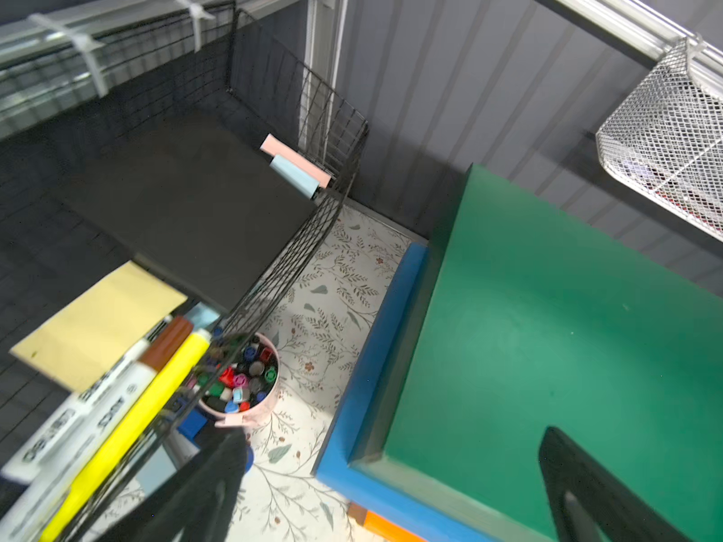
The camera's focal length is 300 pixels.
How far is the surface at (312, 148) from where the picture was taken? Reply in plain English. The distance from the camera to the surface at (312, 148) is 64.7 centimeters.
How far apart, point to point, are the surface at (53, 333) and the surface at (537, 138)? Reply in plain English. Going straight from the surface at (53, 333) to the surface at (537, 138) covers 59.7 centimeters.
What distance separates the surface at (359, 403) from the camera? Reply in plain English. The surface at (359, 403) lies at roughly 27.0 centimeters from the camera.
Is the camera more than 10 centimeters away from the surface at (53, 333)? yes
I'm trying to tell which is farther from the camera, the surface at (389, 144) or the surface at (537, 138). Reply in plain English. For the surface at (389, 144) versus the surface at (537, 138), the deeper object is the surface at (389, 144).
i need the depth for the surface at (561, 497)
Reply in plain English. The range from the camera to the surface at (561, 497) is 7.8 centimeters.
